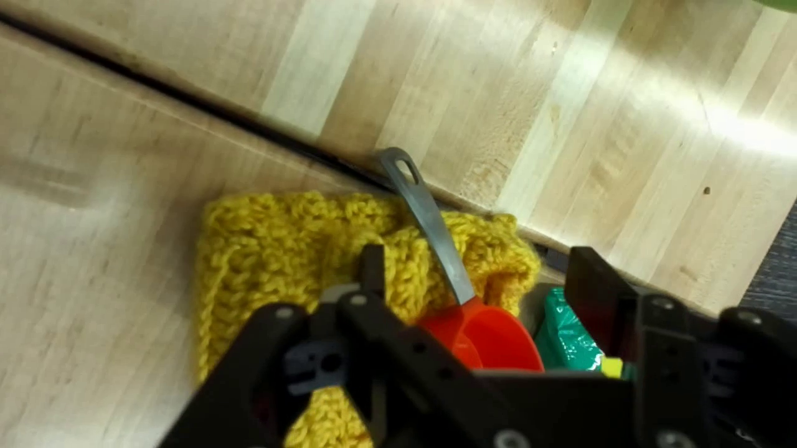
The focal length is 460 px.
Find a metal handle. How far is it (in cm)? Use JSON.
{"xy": [421, 204], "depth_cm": 19.7}
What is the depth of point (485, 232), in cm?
20.8
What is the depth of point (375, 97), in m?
0.20
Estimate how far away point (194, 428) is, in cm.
7.9
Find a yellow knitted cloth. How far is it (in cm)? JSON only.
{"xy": [281, 241], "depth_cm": 15.9}
